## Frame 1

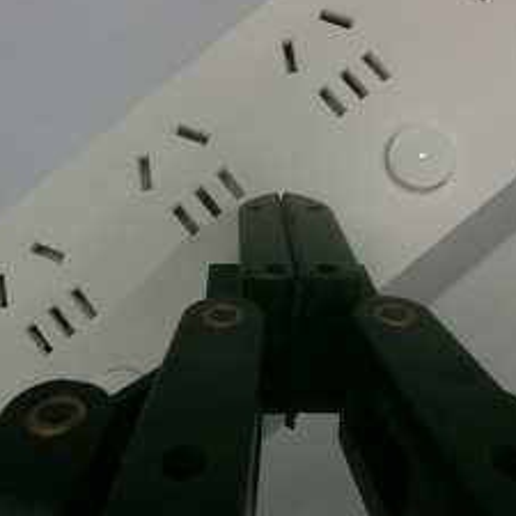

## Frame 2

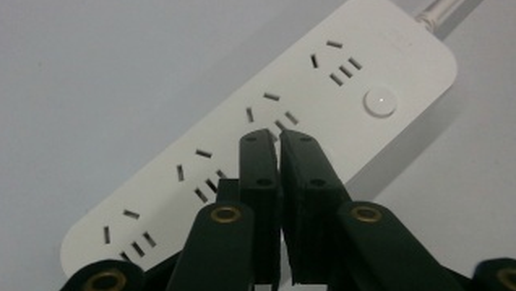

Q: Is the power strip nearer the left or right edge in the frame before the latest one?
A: left
